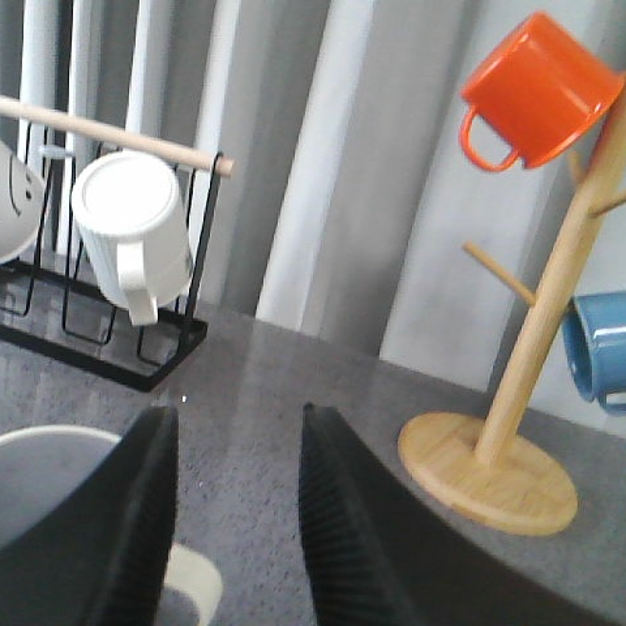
> Would a block dropped immediately to the image-left of the cup crowd the space between the cup and the blue mug at (x=609, y=329)?
a) no b) yes
a
> Facing the camera, which way do I nudge the blue mug at (x=609, y=329) so it gets nearer the cup, my right or left?
a) right b) left
a
> With sorted(objs, key=lambda o: o.x), would the orange mug at (x=539, y=90) appear after or before a detection at the image's centre column?
a) before b) after
b
